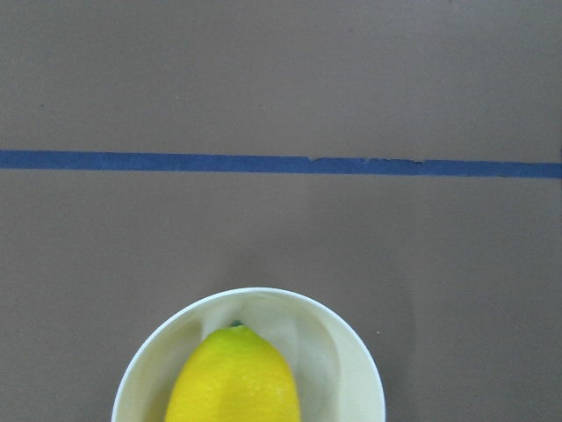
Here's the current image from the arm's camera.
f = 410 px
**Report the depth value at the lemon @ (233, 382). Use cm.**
16.1

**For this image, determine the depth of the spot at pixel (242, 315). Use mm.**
212

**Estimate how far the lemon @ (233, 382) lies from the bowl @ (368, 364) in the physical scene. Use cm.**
6.7

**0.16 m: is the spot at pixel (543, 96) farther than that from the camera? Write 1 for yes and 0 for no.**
1

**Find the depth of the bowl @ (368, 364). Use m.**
0.192

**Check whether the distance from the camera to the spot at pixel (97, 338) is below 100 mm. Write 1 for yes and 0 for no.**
0

